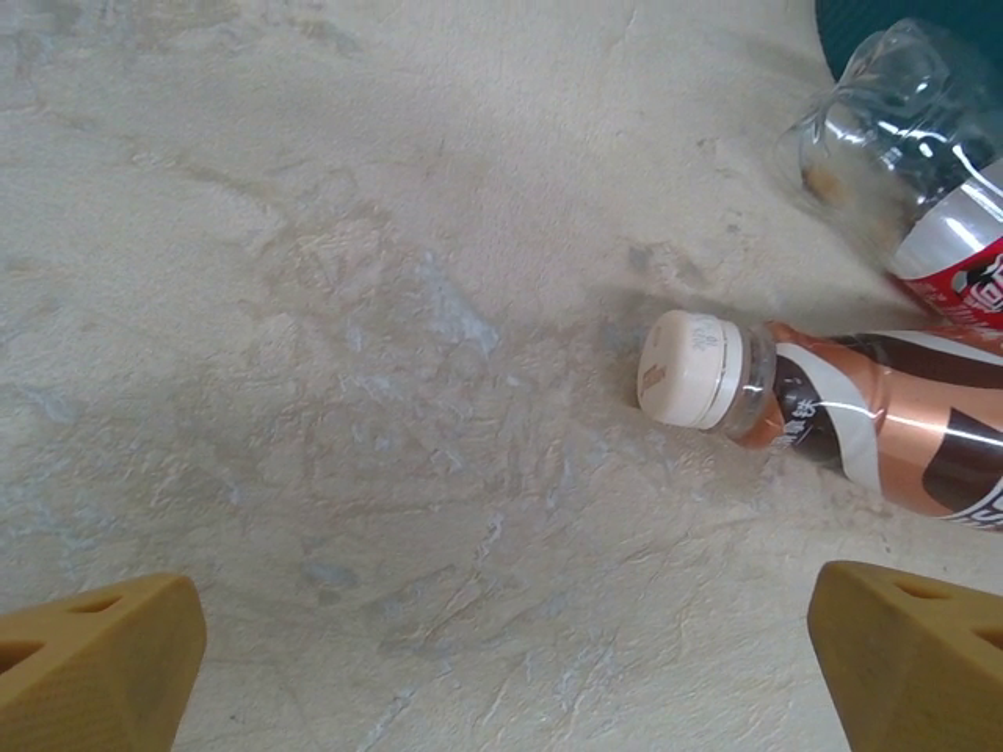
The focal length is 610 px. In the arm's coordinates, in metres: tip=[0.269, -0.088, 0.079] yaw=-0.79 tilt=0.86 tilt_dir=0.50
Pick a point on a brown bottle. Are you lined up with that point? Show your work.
Brown bottle: at (847, 414)
Going straight down, the gripper lands at: (419, 596)
Error right in the picture ~ 0.103 m
Error up in the picture ~ 0.046 m
Picture right, in the arm's axes = (cos(yaw), sin(yaw)) = (cos(-0.79), sin(-0.79)) = (0.704, -0.710)
Picture up, in the arm's axes = (-sin(yaw), cos(yaw)) = (0.710, 0.704)
Move = error right * picture right + error up * picture up = 0.103 * (0.704, -0.710) + 0.046 * (0.710, 0.704) = (0.105, -0.041) m
Goal = tip + move = (0.269, -0.088) + (0.105, -0.041) = (0.374, -0.129) m
Length of the move = sqrt(0.105**2 + (-0.041)**2) = 0.113 m
Lined up (within 0.02 m)? 0.113 >= 0.02, so no
